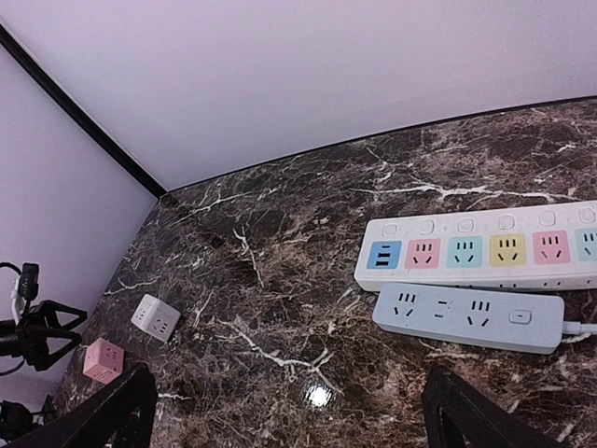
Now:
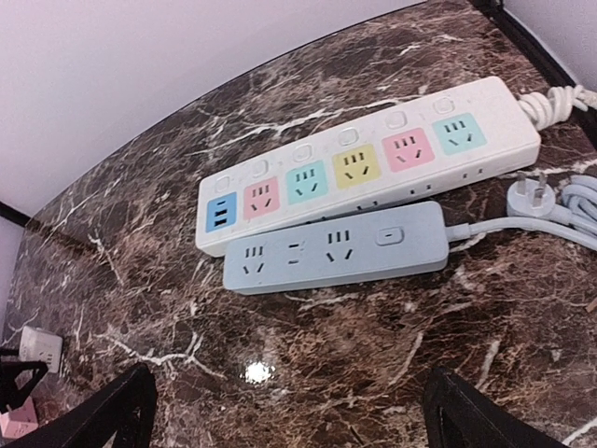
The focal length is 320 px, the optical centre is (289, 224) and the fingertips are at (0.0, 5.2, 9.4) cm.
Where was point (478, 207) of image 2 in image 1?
[591, 310]
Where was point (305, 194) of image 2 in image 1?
[461, 262]
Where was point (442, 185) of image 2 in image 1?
[569, 284]
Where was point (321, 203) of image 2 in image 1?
[473, 274]
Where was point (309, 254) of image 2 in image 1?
[453, 313]
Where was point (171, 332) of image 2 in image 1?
[302, 342]
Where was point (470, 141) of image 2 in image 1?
out of view
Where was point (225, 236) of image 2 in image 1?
[384, 277]
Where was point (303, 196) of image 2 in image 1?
[460, 263]
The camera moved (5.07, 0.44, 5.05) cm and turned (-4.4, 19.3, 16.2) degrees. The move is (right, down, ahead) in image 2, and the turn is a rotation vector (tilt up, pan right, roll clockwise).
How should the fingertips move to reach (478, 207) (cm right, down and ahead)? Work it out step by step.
Match in image 1: (591, 310)
Lens distortion: too large to triangulate
Depth ≈ 21.0 cm
Right of the camera ≈ 14.1 cm
Down from the camera ≈ -1.3 cm
From the fingertips = (right, down, depth) - fingertips = (14.1, -1.3, 21.0) - (0.0, 5.2, 9.4) = (14.1, -6.5, 11.6) cm
Between the fingers? no
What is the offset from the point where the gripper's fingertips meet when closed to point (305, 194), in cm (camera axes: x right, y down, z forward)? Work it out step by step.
Match in image 1: (461, 262)
Lens distortion: too large to triangulate
Depth ≈ 24.9 cm
Right of the camera = (x - centre x) · depth / focal length = (305 - 289) · 24.9 / 320 = 1.2 cm
Down from the camera = (y - centre y) · depth / focal length = (194 - 224) · 24.9 / 320 = -2.3 cm
From the fingertips = (right, down, depth) - fingertips = (1.2, -2.3, 24.9) - (0.0, 5.2, 9.4) = (1.2, -7.5, 15.5) cm
Between the fingers? no
